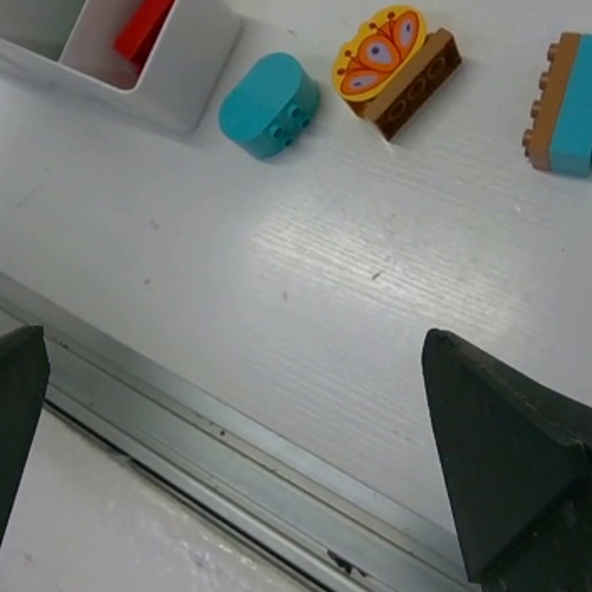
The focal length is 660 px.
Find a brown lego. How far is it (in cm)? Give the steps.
Location: (554, 79)
Edges: (533, 164), (564, 34)
Size in pixels = √((564 − 533)² + (164 − 34)²) = 134 px
Real size ≈ 6.7 cm
Depth = focal length × real size / size in pixels = 660 × 6.7 / 134 = 33.0 cm
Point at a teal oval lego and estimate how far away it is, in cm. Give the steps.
Location: (270, 104)
Edges: (239, 143), (302, 71)
Size in pixels = √((302 − 239)² + (143 − 71)²) = 96 px
Real size ≈ 5.7 cm
Depth = focal length × real size / size in pixels = 660 × 5.7 / 96 = 39.2 cm
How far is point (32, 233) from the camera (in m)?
0.51
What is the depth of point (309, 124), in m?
0.42
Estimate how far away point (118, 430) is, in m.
0.44
